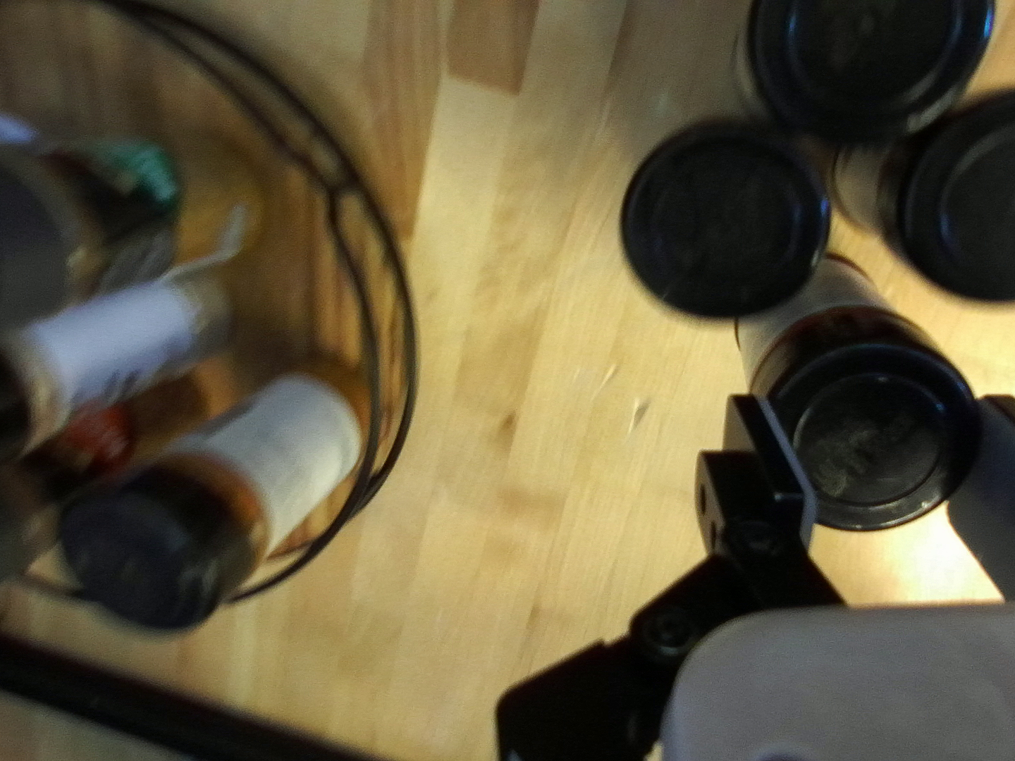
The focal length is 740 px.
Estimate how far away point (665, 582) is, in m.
0.32
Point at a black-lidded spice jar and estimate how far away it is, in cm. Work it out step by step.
Position in the image: (857, 67)
Edge pixels: (738, 71), (974, 71)
Span in the image = 974 - 738 = 236 px
Physical span ~ 4.4 cm
Distance from the camera = focal length * physical span / span in the image = 740 * 4.4 / 236 = 13.8 cm
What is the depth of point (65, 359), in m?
0.20
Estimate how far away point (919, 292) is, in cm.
25.7
